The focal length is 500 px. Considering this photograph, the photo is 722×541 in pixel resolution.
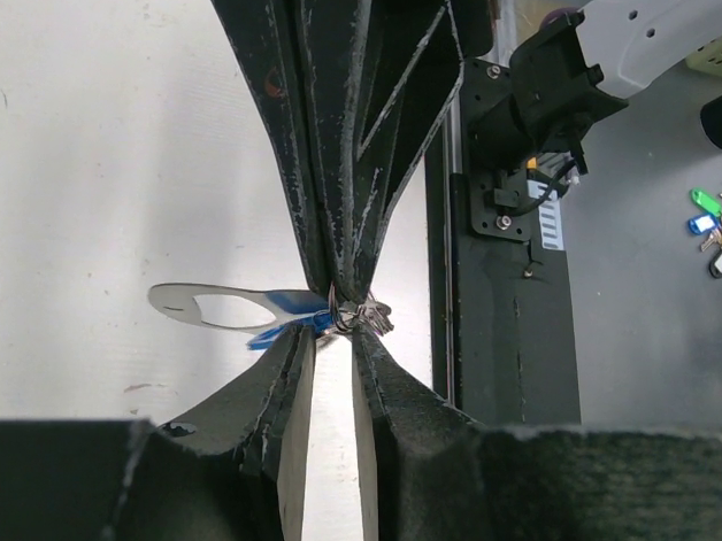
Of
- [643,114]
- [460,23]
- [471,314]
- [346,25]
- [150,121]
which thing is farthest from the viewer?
[643,114]

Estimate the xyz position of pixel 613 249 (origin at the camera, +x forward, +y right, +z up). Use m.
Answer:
(0.549, 0.271, 0.022)

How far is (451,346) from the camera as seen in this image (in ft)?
1.479

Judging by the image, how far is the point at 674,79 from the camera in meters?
0.673

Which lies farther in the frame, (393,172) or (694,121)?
(694,121)

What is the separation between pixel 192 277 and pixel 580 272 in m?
0.382

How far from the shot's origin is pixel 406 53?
0.132m

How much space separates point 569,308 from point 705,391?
19.4 cm

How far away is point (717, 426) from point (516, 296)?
278 mm

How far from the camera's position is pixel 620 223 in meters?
0.564

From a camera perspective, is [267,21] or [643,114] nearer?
[267,21]

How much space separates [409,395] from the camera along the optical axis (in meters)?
0.091

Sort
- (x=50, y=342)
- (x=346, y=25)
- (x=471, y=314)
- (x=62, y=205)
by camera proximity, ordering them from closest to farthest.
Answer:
(x=346, y=25), (x=50, y=342), (x=62, y=205), (x=471, y=314)

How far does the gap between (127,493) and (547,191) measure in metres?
0.509

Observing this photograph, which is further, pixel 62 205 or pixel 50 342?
pixel 62 205

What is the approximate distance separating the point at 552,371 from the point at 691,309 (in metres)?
0.221

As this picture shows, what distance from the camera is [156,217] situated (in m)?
0.370

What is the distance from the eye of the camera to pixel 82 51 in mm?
380

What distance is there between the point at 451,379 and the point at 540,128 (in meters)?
0.226

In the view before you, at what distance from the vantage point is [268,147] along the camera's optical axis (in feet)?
1.379

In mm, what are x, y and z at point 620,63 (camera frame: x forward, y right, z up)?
(366, 186, 149)

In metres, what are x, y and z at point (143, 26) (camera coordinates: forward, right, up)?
(0.404, -0.181, 0.202)

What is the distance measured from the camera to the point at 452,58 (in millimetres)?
151
